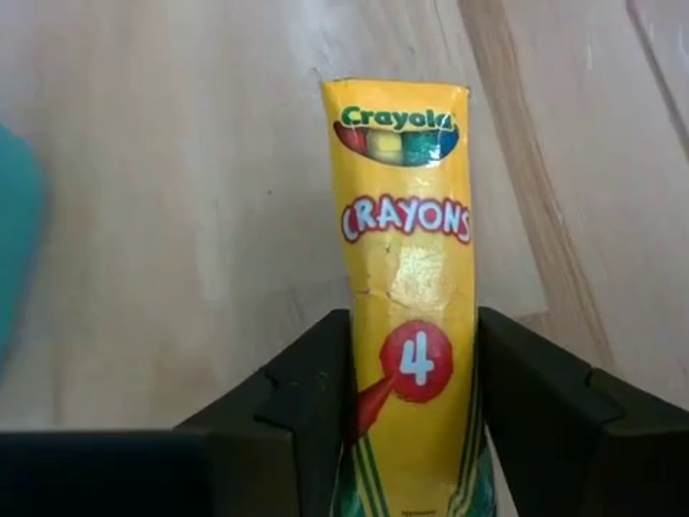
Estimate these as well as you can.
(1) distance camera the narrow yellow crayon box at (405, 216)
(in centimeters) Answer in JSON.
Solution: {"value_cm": 9}
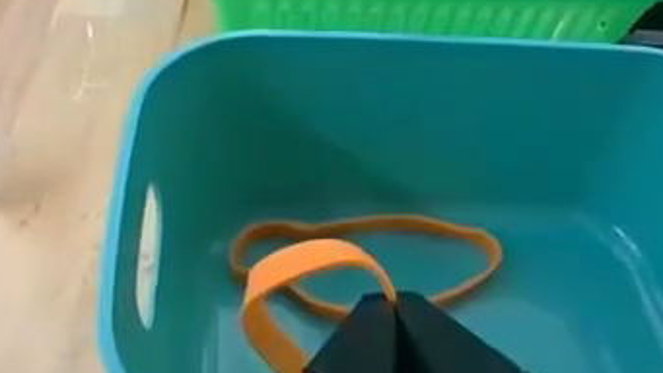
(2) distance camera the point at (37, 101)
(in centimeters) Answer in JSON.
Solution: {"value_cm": 21}
